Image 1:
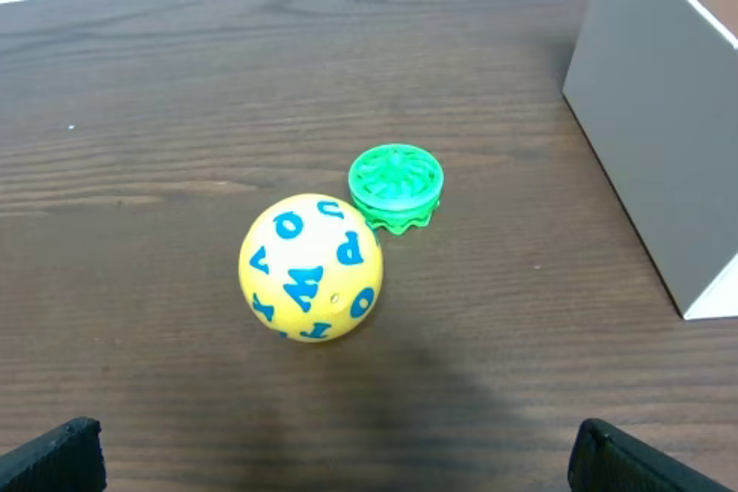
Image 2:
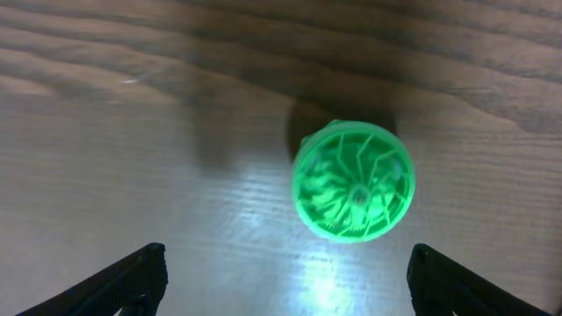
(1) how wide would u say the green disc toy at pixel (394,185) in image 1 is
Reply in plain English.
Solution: The span of the green disc toy at pixel (394,185) in image 1 from edge to edge is 4.9 cm.
